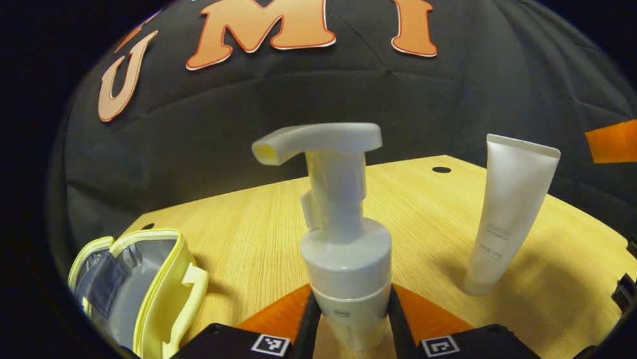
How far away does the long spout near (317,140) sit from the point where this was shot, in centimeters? 7 centimeters or so.
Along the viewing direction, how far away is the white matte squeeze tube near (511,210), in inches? 4 inches, roughly.
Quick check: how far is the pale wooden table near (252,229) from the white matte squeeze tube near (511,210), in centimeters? roughly 39 centimeters
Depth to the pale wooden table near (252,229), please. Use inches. Looks like 14 inches.
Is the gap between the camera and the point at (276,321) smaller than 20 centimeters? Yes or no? yes
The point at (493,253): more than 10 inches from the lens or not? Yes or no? no
